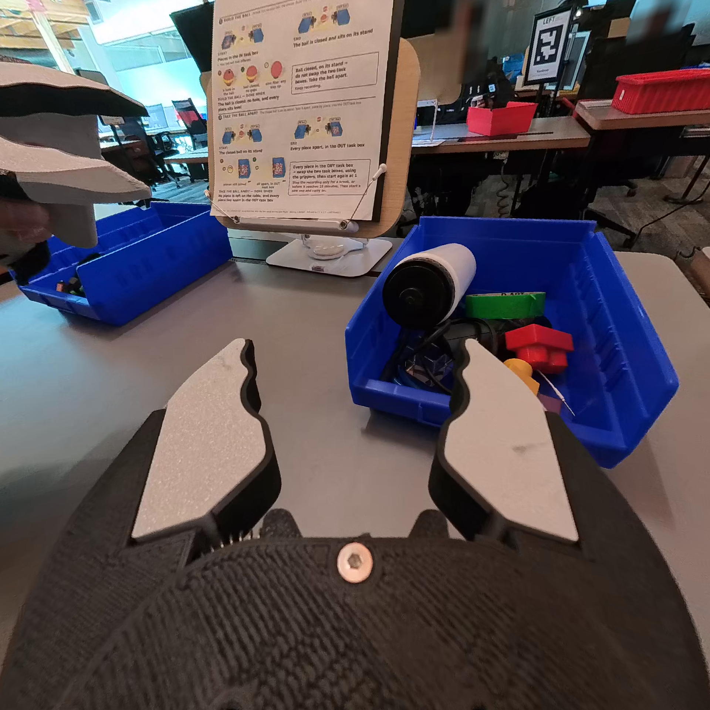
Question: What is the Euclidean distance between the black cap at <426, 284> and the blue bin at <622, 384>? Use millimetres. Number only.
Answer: 163

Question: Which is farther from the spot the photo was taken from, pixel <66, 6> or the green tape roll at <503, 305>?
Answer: pixel <66, 6>

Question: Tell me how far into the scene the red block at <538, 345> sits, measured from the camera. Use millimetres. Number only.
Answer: 286

